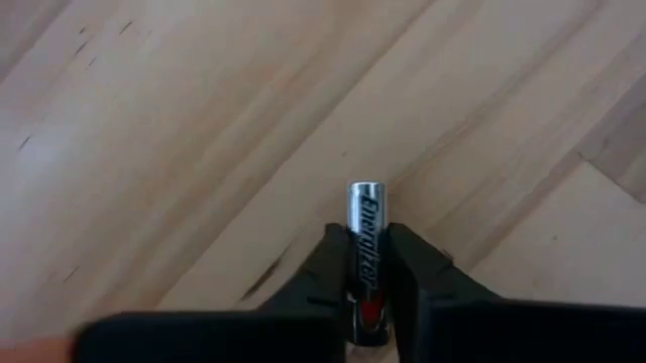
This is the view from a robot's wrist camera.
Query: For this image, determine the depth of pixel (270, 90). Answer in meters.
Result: 0.104
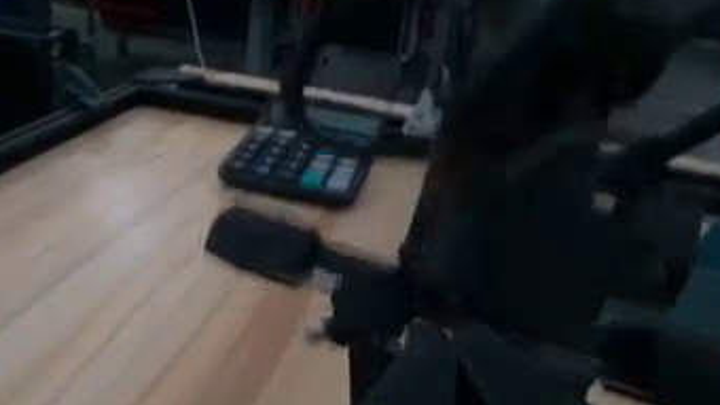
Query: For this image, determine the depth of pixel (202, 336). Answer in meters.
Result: 0.383
